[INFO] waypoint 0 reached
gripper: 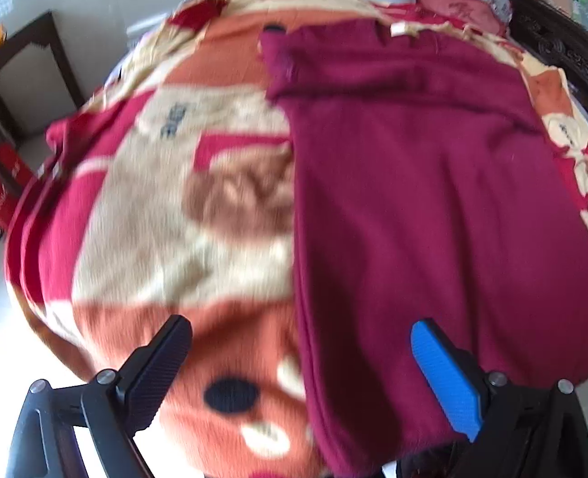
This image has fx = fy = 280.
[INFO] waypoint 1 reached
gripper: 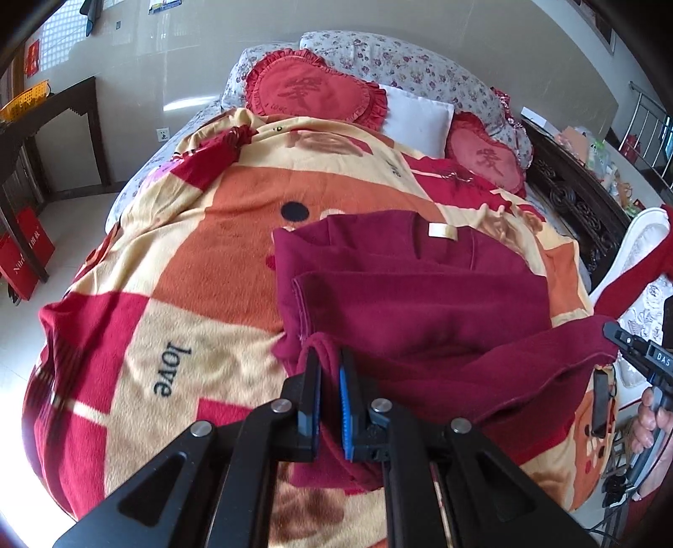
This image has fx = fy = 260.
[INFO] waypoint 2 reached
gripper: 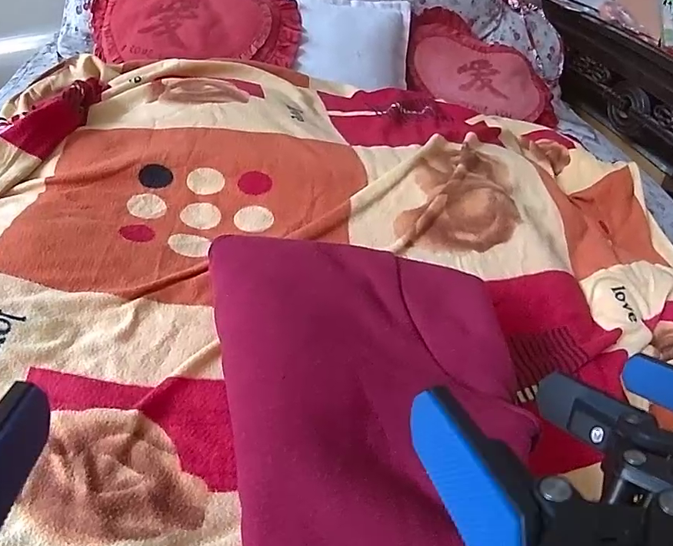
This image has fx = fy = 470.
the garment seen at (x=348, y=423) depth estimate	24 cm
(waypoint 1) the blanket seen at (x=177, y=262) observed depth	25 cm
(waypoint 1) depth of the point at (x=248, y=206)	31 cm
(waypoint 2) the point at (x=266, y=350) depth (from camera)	27 cm
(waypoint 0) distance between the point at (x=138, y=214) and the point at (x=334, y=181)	16 cm
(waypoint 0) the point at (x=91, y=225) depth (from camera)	18 cm
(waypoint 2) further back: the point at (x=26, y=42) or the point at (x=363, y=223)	the point at (x=26, y=42)
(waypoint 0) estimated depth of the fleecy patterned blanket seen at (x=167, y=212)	20 cm
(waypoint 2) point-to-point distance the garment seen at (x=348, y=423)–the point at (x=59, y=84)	65 cm
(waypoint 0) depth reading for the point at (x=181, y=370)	15 cm
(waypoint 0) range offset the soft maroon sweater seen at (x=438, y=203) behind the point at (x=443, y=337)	10 cm
